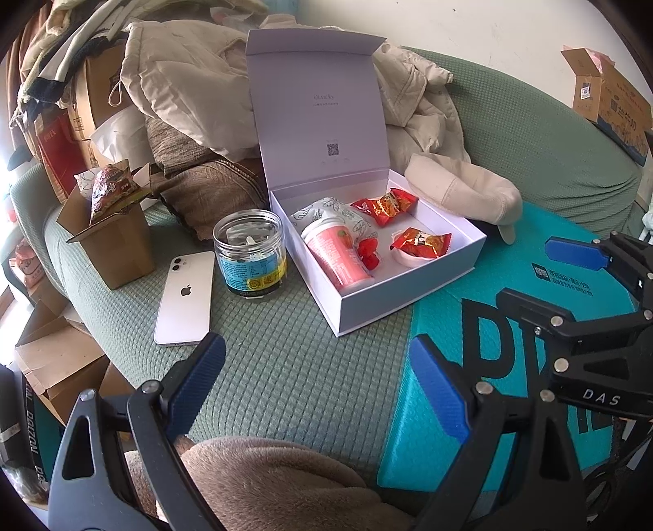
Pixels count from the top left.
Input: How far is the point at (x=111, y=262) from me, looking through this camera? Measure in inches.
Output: 10 in
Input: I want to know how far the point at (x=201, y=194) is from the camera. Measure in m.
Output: 0.34 m
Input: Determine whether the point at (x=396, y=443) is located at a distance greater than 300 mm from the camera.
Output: no
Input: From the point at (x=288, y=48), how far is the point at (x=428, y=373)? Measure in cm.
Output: 42 cm
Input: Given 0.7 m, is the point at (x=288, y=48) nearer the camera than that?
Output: yes
